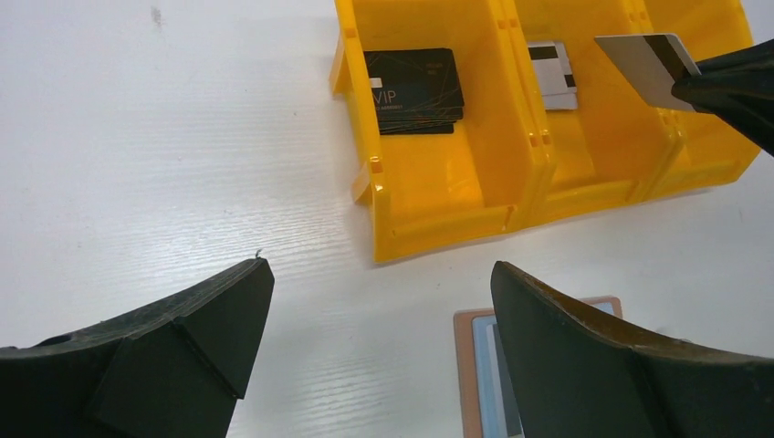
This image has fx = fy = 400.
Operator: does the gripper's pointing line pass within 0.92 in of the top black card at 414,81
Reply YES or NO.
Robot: NO
